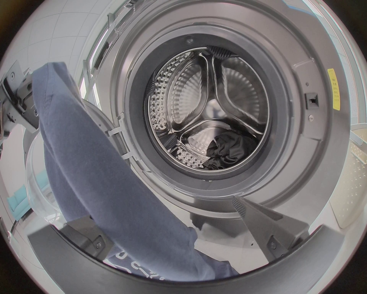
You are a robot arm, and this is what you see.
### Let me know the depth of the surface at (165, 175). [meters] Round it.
0.24m.

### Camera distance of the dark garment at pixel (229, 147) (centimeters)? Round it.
26cm.

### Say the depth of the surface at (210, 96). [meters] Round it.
0.36m.

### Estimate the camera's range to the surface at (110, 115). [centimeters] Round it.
26cm.

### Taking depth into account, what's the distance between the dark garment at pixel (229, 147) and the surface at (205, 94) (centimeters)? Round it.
24cm.

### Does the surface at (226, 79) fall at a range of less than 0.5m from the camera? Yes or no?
Yes.

